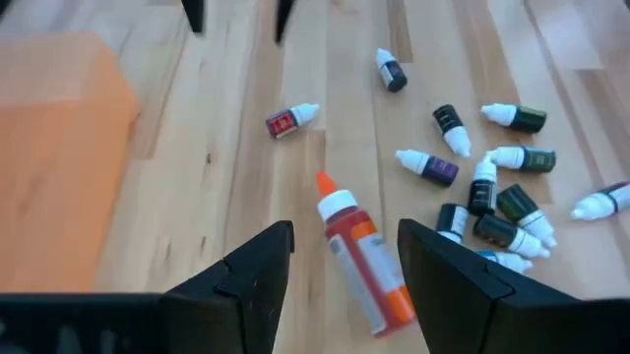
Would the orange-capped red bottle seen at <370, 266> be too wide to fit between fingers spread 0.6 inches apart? Yes
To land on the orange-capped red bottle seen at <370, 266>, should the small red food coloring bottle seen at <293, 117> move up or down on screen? Down
